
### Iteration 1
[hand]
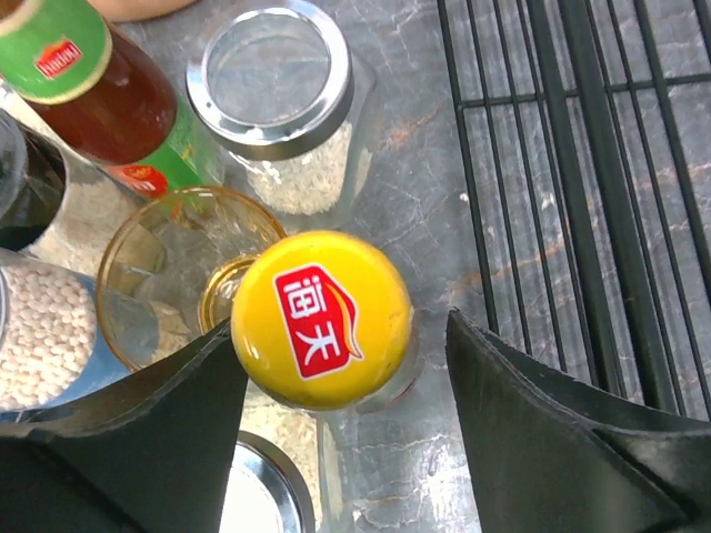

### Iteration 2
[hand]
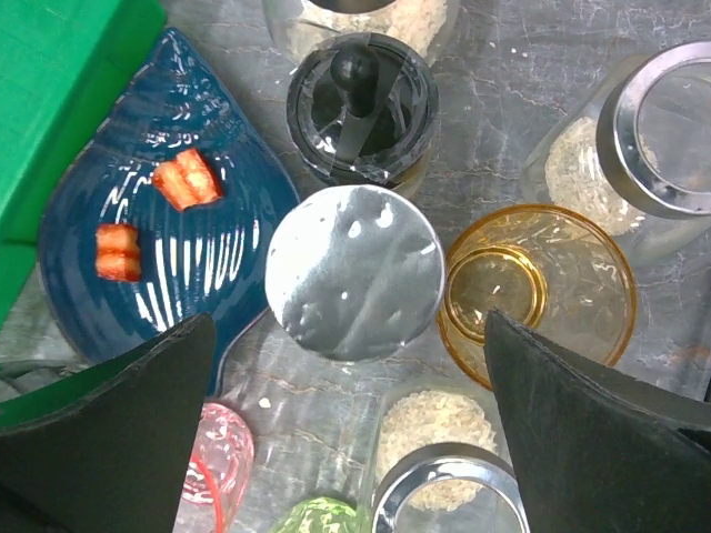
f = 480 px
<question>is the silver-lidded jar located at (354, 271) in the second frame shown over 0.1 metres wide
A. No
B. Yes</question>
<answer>A.</answer>
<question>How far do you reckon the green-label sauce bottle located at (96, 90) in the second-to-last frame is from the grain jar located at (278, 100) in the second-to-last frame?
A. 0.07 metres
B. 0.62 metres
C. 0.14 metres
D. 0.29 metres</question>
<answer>A.</answer>
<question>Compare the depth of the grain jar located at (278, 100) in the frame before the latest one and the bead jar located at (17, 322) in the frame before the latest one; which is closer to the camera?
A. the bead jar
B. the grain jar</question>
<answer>A.</answer>
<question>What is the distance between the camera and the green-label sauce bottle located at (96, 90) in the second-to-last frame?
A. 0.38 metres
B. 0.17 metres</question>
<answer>B.</answer>
